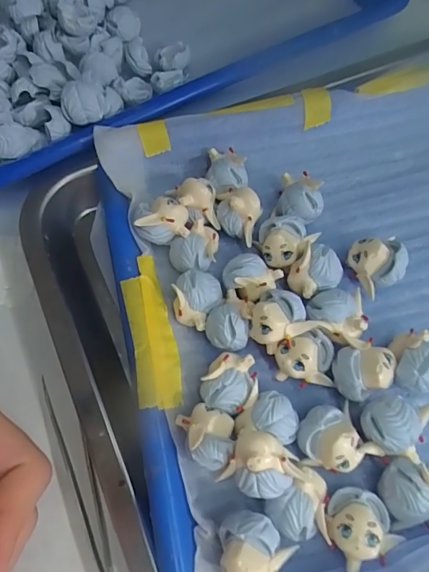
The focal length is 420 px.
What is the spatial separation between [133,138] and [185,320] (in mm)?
111

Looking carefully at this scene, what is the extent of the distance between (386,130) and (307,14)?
0.15m

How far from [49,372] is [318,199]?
0.552ft

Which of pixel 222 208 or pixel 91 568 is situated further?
pixel 222 208

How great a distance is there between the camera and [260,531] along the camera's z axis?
0.17 meters

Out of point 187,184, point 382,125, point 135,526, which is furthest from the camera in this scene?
point 382,125

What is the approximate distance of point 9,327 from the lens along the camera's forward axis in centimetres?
22.7

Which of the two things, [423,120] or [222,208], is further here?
[423,120]

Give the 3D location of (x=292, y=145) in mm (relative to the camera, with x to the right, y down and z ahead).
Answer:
(47, -85, 255)

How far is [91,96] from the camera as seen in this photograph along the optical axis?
0.770 feet

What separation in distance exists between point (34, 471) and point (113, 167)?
15.8 centimetres

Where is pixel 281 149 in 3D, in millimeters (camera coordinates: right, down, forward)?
(41, -83, 255)

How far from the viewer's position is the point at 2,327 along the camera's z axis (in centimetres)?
22.6

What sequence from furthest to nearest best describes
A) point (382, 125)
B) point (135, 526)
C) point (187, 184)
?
point (382, 125) → point (187, 184) → point (135, 526)

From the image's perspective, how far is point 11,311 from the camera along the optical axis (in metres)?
0.23

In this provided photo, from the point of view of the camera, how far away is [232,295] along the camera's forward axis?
216 mm

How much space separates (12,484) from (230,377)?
0.09m

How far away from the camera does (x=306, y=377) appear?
0.20m

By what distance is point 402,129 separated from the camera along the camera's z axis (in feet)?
0.85

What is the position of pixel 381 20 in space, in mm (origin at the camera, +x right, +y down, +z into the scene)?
(120, -191, 303)

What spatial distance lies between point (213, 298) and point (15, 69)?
0.634 feet

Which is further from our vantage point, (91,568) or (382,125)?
(382,125)

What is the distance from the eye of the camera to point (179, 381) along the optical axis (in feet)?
0.65
